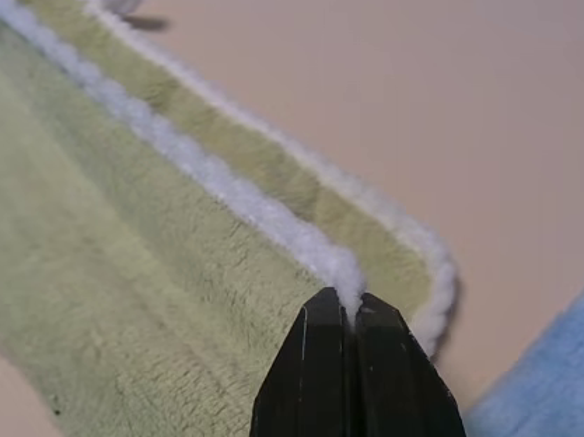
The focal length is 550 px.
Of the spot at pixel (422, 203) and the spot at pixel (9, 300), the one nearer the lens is the spot at pixel (9, 300).
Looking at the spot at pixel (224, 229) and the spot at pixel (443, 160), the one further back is the spot at pixel (443, 160).
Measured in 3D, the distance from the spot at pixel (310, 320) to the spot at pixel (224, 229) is 6.2cm.
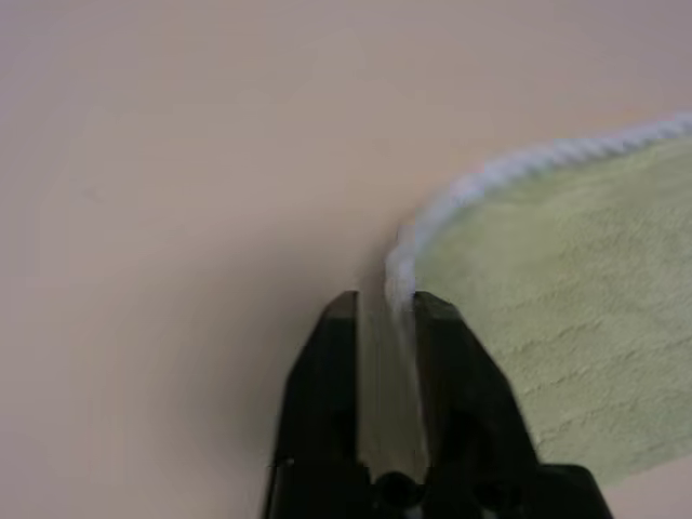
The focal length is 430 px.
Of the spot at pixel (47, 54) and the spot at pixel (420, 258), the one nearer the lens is the spot at pixel (420, 258).
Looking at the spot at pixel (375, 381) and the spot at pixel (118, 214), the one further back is the spot at pixel (118, 214).
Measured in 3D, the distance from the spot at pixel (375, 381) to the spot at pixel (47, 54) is 24.3cm.
